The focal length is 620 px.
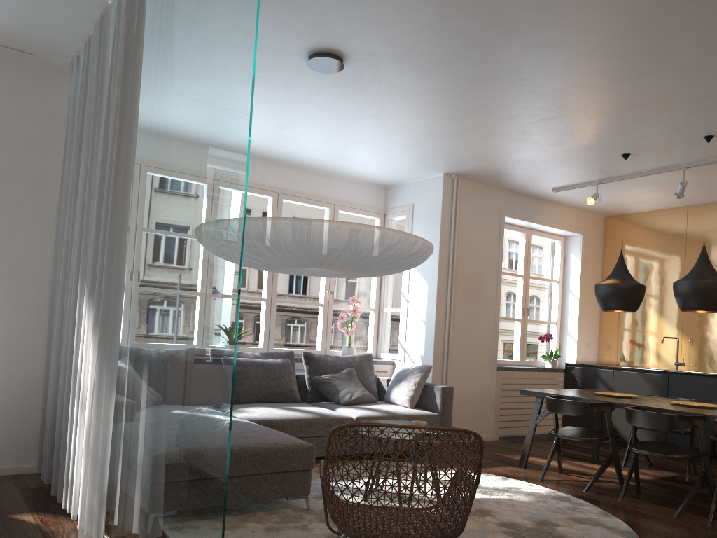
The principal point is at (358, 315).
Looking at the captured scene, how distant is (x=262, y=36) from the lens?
11.9 feet

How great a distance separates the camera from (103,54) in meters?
3.37

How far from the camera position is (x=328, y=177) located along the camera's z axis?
669cm

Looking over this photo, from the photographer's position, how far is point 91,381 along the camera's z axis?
301 cm

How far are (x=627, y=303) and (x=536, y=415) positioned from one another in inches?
47.8

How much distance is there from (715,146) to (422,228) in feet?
9.01

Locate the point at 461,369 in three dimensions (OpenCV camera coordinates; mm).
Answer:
(1085, 570, 6546)

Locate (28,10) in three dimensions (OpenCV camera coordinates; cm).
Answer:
(-187, -173, 350)

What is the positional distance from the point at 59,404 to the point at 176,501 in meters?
1.63

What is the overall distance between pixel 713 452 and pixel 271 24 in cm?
477

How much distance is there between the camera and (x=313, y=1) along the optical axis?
3.23 m

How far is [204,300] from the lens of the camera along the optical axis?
2216 mm

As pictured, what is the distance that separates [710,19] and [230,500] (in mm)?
3561

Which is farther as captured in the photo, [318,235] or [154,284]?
[318,235]

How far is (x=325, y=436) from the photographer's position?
4.93m

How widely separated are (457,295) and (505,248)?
47.0 m

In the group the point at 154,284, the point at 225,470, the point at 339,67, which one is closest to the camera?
the point at 225,470

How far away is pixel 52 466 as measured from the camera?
378 cm

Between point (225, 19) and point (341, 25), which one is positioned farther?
point (341, 25)

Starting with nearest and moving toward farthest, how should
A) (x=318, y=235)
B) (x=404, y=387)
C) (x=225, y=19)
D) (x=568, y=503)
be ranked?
(x=225, y=19), (x=318, y=235), (x=568, y=503), (x=404, y=387)

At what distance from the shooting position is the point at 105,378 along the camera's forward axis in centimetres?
279

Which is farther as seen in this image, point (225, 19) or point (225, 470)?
point (225, 19)

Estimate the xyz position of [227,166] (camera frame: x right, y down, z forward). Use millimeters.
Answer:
(-451, -512, 2125)
